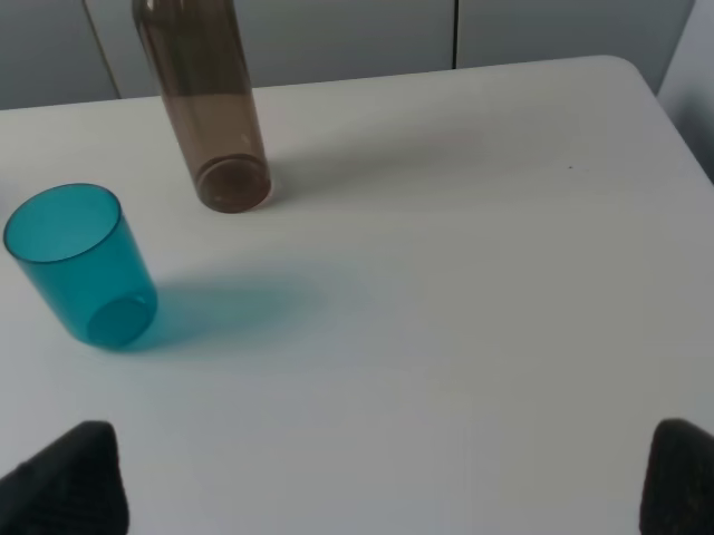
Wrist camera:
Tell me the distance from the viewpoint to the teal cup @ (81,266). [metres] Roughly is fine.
The camera is 0.39 m from the teal cup @ (81,266).
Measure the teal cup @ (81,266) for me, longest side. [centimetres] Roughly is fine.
11 cm, roughly.
